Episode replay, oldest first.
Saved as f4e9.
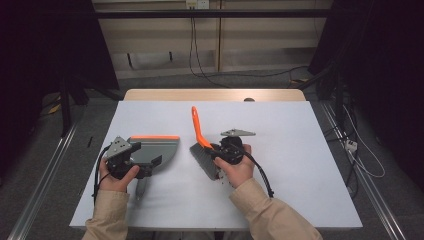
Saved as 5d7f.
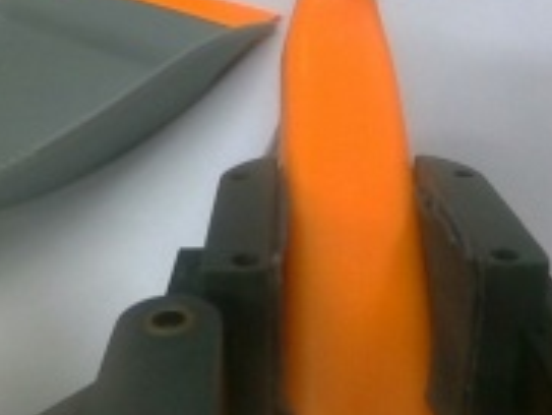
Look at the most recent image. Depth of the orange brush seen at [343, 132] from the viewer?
3.6 inches
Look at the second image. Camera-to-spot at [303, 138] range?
3.7 inches
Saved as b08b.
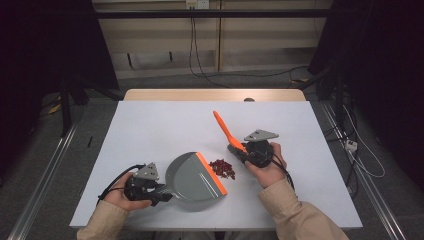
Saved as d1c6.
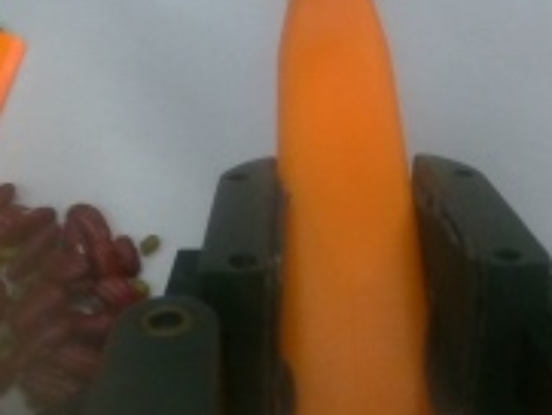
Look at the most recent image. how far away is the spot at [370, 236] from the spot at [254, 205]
0.7 inches
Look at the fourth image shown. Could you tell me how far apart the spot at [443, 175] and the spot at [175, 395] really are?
2.3 inches
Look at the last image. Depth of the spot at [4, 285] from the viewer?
6.4 inches
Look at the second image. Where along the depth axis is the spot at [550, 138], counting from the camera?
6.8 inches
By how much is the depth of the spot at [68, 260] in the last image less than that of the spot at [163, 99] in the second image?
1.9 inches
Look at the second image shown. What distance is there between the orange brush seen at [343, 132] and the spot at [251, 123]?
4.8 inches
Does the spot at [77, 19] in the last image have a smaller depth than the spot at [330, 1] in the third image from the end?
no
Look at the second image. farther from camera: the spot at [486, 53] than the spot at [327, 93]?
yes
